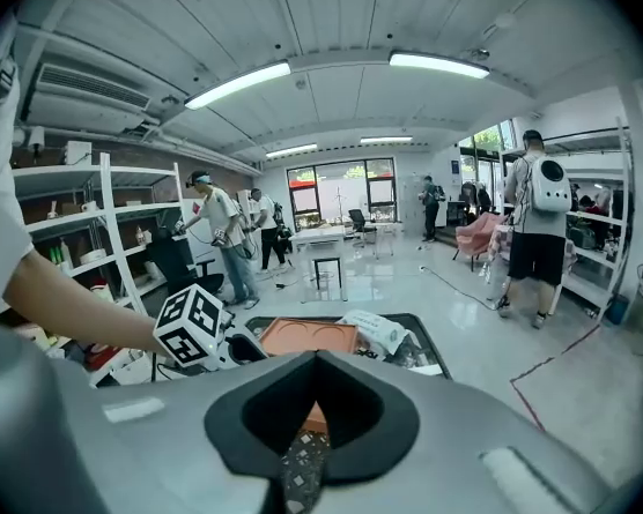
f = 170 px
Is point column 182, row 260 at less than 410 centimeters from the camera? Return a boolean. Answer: true
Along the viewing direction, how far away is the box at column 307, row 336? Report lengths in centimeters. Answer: about 43.1 centimeters
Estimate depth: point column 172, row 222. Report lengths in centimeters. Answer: about 192.9 centimeters
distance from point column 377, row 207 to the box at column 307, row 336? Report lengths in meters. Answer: about 4.749 meters
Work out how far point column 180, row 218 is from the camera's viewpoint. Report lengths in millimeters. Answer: about 1904 millimeters
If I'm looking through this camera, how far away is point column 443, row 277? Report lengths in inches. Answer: about 86.2 inches
